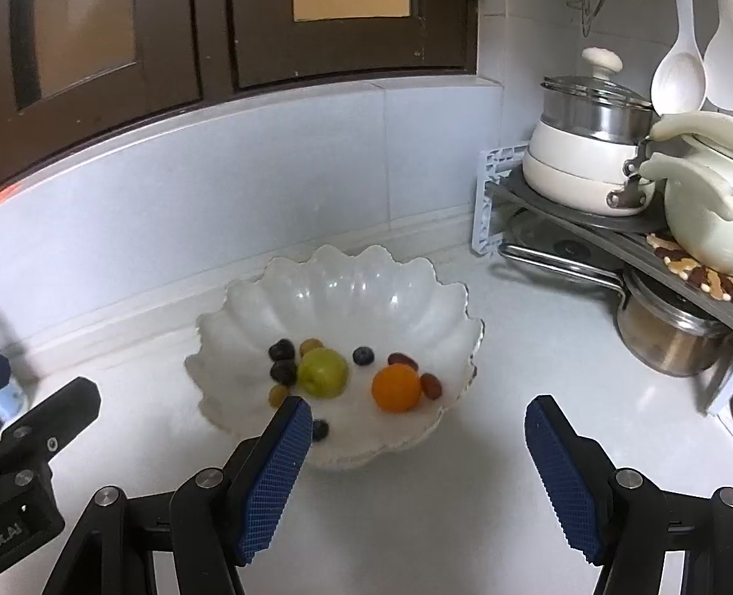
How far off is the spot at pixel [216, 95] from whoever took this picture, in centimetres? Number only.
41.2
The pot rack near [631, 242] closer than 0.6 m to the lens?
Yes
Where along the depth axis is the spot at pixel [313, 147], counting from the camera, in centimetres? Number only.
43.7
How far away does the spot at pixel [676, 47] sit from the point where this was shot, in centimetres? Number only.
24.6
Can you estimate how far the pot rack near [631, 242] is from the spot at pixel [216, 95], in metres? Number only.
0.516
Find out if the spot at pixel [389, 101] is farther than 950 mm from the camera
No
